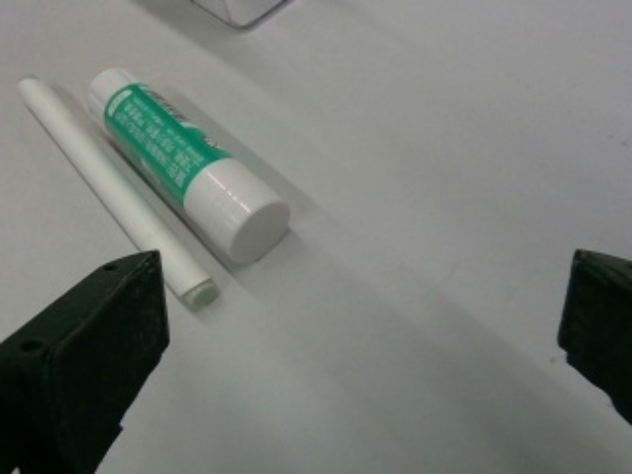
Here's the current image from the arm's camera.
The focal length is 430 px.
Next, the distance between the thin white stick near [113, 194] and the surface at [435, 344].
Approx. 13 cm
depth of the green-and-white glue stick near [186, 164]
Approx. 14 cm
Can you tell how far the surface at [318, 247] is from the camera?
Approx. 15 cm
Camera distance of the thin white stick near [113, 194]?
Approx. 16 cm
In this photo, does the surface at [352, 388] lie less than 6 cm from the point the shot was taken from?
No
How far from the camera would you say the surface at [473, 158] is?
Approx. 16 cm
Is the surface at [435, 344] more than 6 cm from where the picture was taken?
Yes
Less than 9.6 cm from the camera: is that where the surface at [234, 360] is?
No
